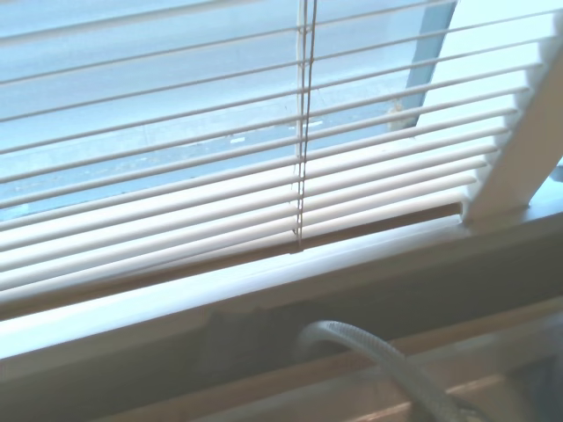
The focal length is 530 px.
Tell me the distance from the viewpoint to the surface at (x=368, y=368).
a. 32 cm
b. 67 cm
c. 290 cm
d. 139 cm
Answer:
a.
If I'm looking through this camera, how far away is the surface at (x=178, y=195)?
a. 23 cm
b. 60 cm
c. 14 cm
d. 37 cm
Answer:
d.
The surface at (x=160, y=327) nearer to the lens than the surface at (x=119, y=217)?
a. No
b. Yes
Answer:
a.
